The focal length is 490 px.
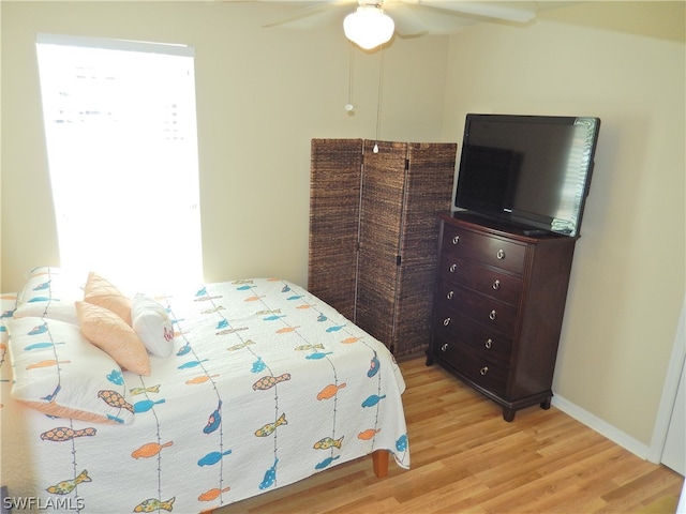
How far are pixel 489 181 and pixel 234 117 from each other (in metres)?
1.72

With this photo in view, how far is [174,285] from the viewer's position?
3.27 meters

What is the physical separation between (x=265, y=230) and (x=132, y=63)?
4.36ft

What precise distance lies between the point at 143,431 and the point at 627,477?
2.36 meters

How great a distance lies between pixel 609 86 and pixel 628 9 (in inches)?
15.3

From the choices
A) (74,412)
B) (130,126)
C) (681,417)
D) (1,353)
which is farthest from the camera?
(130,126)

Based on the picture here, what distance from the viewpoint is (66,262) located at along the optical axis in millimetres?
2973

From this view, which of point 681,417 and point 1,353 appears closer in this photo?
point 1,353

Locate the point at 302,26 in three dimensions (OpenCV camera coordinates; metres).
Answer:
(-0.25, -1.42, 3.00)

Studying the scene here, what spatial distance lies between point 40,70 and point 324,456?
2.55 meters

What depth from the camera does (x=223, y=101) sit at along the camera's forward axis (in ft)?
10.4

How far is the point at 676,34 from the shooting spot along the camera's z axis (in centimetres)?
238

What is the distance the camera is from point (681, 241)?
8.02 ft

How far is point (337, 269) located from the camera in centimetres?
372

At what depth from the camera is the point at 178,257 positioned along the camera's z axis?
10.7 feet

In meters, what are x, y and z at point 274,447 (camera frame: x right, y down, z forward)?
(-0.30, 0.83, 2.12)

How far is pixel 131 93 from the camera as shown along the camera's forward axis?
2.91 meters

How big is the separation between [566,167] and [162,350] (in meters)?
2.28

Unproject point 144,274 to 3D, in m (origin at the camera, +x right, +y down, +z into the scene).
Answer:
(-1.30, 0.12, 3.18)

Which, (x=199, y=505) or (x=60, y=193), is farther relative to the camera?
(x=60, y=193)

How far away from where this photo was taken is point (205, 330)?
2.60 metres

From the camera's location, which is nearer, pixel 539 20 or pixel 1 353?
pixel 1 353

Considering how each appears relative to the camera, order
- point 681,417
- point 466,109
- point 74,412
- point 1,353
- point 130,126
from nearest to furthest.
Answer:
point 74,412 → point 1,353 → point 681,417 → point 130,126 → point 466,109
